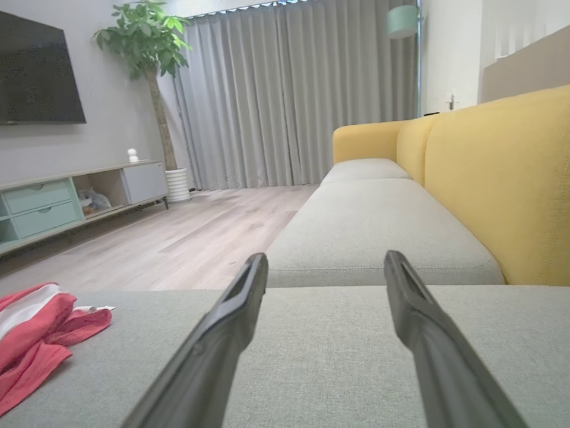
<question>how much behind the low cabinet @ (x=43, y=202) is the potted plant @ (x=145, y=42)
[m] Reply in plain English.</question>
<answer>By about 1.02 m.</answer>
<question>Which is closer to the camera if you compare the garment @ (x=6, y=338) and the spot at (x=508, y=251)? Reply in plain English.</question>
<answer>Closer: the garment @ (x=6, y=338)</answer>
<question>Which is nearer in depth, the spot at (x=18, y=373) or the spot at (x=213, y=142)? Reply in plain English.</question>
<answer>Closer: the spot at (x=18, y=373)</answer>
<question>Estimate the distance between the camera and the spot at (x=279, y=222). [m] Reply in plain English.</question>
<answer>I'd estimate 2.22 m.</answer>
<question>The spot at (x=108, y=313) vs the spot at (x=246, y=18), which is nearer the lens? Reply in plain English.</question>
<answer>Should be the spot at (x=108, y=313).</answer>
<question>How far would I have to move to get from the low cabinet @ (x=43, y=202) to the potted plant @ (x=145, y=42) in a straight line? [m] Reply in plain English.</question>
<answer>1.88 m</answer>
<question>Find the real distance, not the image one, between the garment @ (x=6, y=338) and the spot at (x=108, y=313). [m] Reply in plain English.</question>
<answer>Just about 0.11 m.</answer>
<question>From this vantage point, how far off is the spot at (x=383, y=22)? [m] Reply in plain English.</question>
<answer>Roughly 3.17 m from the viewpoint.</answer>
